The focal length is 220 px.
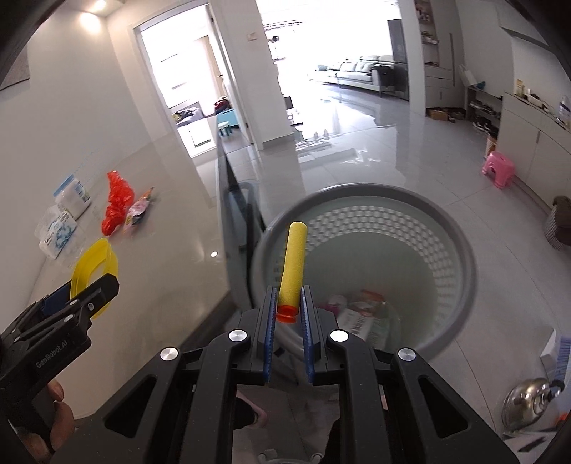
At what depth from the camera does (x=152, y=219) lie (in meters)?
0.346

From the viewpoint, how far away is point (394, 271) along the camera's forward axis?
35.7 cm

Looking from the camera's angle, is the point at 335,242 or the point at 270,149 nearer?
the point at 335,242

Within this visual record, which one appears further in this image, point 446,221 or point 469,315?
point 446,221

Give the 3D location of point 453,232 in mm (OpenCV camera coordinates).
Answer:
(208, -15, 216)

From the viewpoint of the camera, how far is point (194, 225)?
0.985 ft

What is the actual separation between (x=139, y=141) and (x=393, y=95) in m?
4.366

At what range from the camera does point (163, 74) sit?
143.59 inches

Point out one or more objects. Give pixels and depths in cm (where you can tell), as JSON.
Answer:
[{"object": "open grey mesh waste basket", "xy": [460, 256]}, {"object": "pink stool", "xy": [498, 174]}, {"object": "metal pot lid", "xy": [531, 403]}, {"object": "yellow foam dart", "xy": [293, 263], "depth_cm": 13.4}]

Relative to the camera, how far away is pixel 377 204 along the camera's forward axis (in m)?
0.319

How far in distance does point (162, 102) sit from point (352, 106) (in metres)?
2.875

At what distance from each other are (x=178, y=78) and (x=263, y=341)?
6326 millimetres

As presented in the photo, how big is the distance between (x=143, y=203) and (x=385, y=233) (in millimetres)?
459

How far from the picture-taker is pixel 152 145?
907mm

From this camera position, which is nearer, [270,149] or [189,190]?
[189,190]

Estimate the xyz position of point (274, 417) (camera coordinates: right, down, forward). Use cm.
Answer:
(-5.0, 68.7, 67.1)

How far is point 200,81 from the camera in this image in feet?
13.625

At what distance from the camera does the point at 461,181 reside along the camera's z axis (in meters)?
1.340
